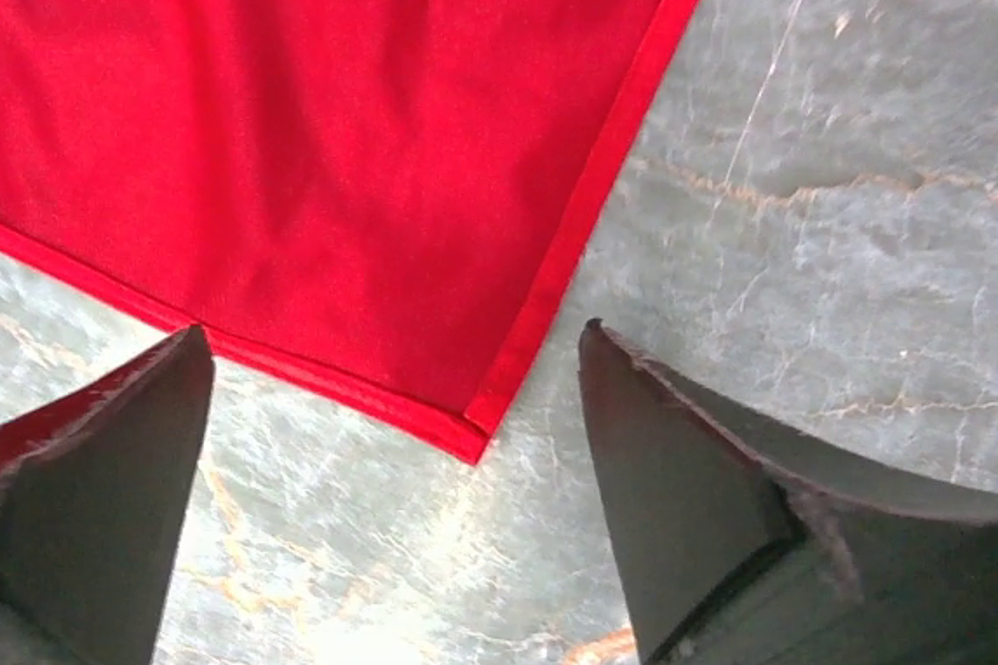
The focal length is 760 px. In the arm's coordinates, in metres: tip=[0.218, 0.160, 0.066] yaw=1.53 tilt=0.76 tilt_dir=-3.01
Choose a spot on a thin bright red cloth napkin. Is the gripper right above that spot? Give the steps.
Thin bright red cloth napkin: at (249, 68)
Where the gripper would land: (429, 289)
Gap right in the image: about -0.049 m
Gap up in the image: about 0.060 m
Image right, in the arm's axes = (cos(yaw), sin(yaw)) = (cos(1.53), sin(1.53)) = (0.041, 0.999)
Image up, in the arm's axes = (-sin(yaw), cos(yaw)) = (-0.999, 0.041)
Move = gap right * image right + gap up * image up = -0.049 * (0.041, 0.999) + 0.060 * (-0.999, 0.041) = (-0.062, -0.046) m
Target = tip + move = (0.218, 0.160) + (-0.062, -0.046) = (0.156, 0.114) m
Distance to move = sqrt((-0.062)^2 + (-0.046)^2) = 0.077 m
Lined up (within 0.02 m)? 0.077 >= 0.02, so no
